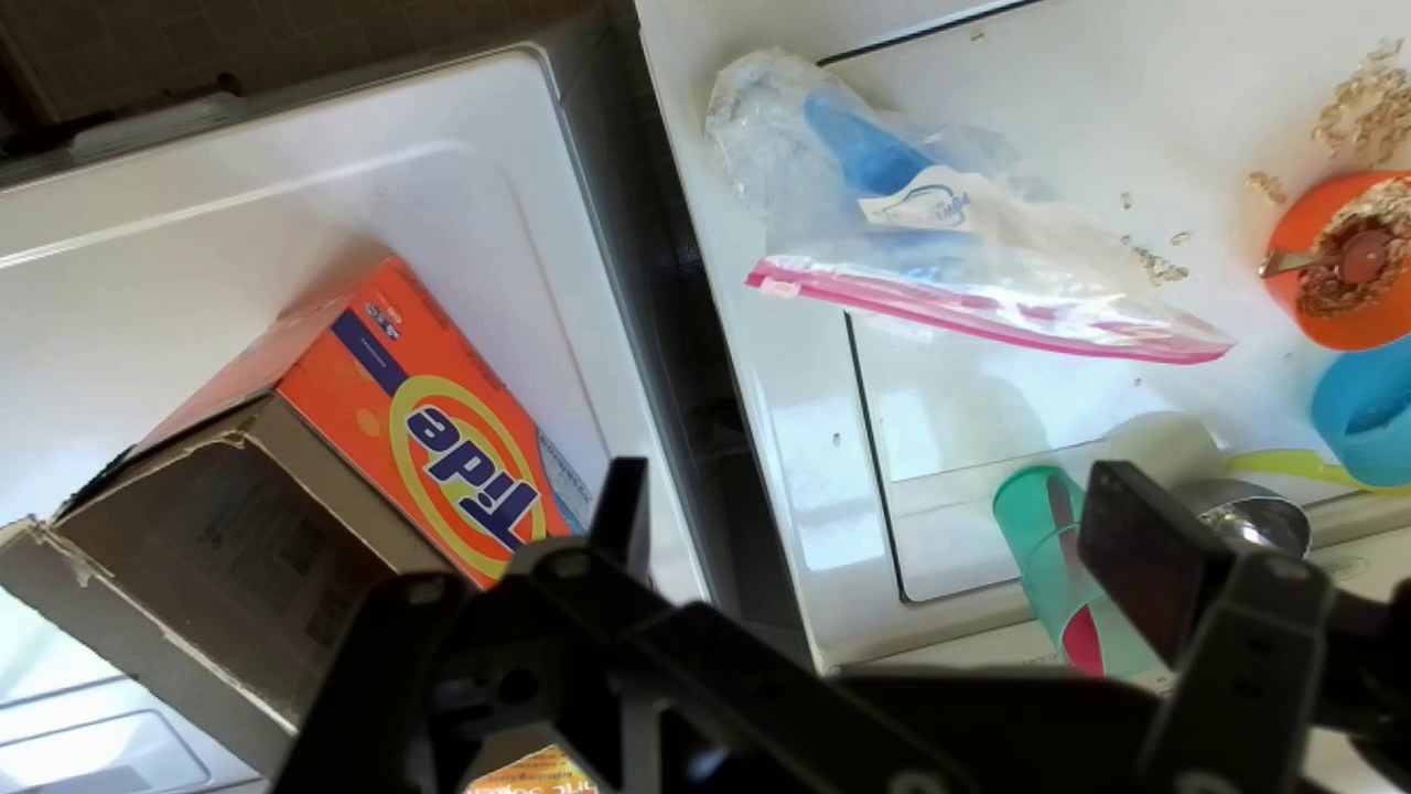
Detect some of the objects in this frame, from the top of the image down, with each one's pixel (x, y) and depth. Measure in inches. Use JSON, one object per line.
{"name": "clear plastic zip bag", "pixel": [949, 226], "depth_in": 13.2}
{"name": "metal spoon", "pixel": [1360, 260], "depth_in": 20.5}
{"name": "orange bowl", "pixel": [1379, 323], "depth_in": 20.7}
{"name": "orange Tide detergent box", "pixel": [376, 367], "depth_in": 16.6}
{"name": "blue bowl", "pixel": [1361, 409], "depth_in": 23.1}
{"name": "yellow plastic utensil", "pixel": [1306, 464], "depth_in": 24.6}
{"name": "green plastic cup", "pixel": [1037, 511], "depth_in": 22.9}

